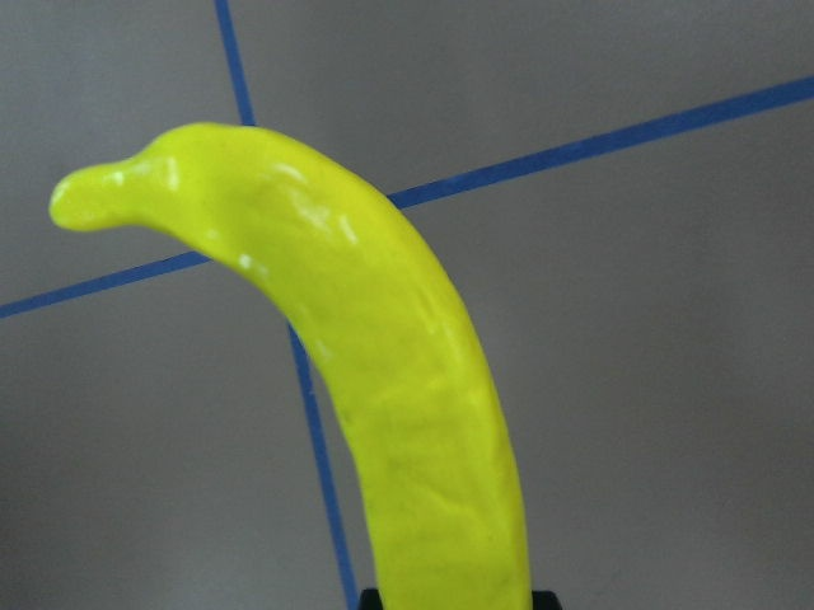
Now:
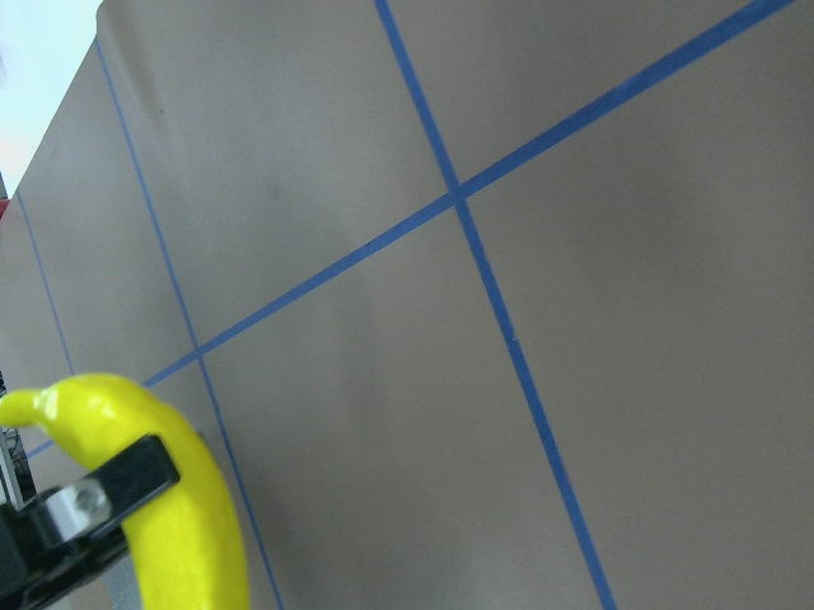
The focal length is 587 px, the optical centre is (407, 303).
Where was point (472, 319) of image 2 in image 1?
[267, 365]
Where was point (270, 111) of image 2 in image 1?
[73, 83]
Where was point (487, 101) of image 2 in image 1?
[323, 152]
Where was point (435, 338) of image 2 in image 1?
[223, 376]
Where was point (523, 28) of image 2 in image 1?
[371, 94]
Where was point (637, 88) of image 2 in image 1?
[463, 186]
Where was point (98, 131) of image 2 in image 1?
out of view
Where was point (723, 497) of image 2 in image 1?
hidden
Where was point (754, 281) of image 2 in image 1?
[528, 383]
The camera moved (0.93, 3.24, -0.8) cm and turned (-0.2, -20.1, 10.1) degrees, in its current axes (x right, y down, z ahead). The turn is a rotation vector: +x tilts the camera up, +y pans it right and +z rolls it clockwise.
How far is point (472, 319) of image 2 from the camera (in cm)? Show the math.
Same point in image 1: (267, 365)
Lens distortion: small
Without the rotation = (267, 365) rotated by (0.2, 20.1, -10.1) degrees = (487, 367)
Parallax in y = 367 − 319 = 48 px
Pixels from centre = 367 − 303 = 64 px
Depth = (focal length × move down − pixels from centre × move ahead) / parallax = (587 × 3.24 − 64 × (-0.8)) / 48 = (1901.88 − (-51.2)) / 48 = 1953.08 / 48 = 40.7 cm
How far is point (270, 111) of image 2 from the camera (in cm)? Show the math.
Same point in image 1: (73, 83)
Lens distortion: small
Without the rotation = (73, 83) rotated by (0.2, 20.1, -10.1) degrees = (279, 146)
Parallax in y = 146 − 111 = 35 px
Pixels from centre = 146 − 303 = -157 px
Depth = (focal length × move down − pixels from centre × move ahead) / parallax = (587 × 3.24 − (-157) × (-0.8)) / 35 = (1901.88 − 125.6) / 35 = 1776.28 / 35 = 50.8 cm
